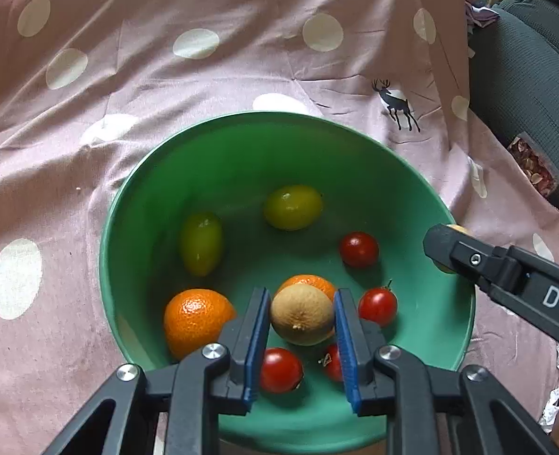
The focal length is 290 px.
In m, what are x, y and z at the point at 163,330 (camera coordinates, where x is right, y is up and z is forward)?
(-0.066, -0.057, 0.147)

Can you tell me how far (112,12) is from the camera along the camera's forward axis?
29.6 centimetres

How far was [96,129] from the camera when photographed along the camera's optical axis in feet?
0.857

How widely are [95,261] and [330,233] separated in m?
0.181

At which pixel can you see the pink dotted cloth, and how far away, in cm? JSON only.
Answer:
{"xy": [69, 128], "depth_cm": 25.3}

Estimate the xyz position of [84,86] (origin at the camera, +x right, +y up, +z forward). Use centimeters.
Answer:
(-25.3, 17.5, 27.5)

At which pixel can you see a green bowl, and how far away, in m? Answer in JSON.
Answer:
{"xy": [220, 166], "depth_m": 0.204}

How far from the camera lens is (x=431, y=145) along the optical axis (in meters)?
0.389

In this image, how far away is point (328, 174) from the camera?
22.3 cm

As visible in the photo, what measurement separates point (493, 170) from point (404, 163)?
1.274ft

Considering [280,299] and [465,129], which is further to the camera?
[465,129]

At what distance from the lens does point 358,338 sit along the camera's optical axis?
0.280 ft

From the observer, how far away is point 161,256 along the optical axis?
0.595 ft

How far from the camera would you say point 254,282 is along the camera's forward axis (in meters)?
0.202

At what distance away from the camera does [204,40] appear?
13.95 inches

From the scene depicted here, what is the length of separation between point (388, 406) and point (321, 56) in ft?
1.493

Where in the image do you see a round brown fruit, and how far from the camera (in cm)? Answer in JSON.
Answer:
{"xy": [302, 317], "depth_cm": 10.7}

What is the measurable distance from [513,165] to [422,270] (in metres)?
0.411

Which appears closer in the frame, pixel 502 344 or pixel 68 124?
pixel 502 344

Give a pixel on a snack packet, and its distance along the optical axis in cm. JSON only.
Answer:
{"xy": [533, 161], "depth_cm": 36.2}
